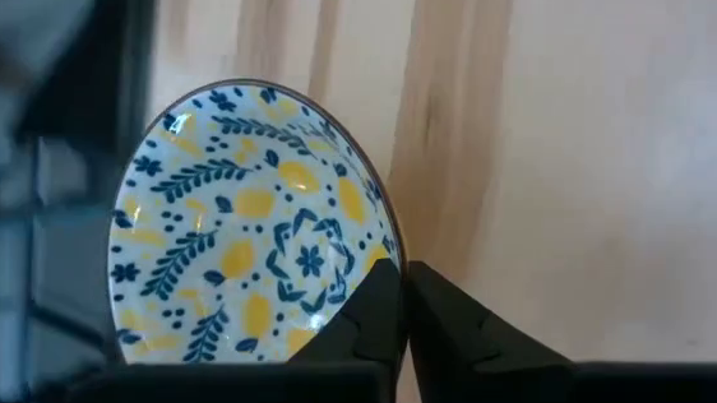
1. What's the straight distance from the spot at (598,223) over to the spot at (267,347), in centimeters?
13.1 cm
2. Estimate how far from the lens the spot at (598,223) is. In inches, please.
5.6 in
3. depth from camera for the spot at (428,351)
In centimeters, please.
8.0 cm
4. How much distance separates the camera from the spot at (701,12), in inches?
5.1 in
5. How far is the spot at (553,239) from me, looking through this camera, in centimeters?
14.7 cm
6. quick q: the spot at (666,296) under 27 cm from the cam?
yes
